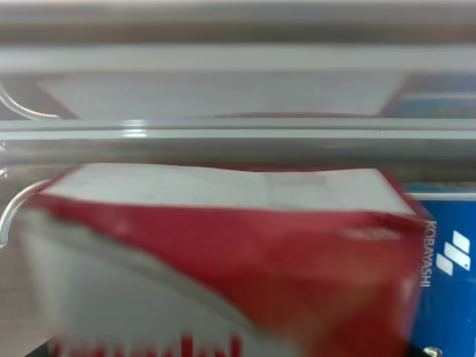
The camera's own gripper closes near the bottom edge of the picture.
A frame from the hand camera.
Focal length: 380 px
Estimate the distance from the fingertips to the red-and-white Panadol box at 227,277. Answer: 4.1 cm
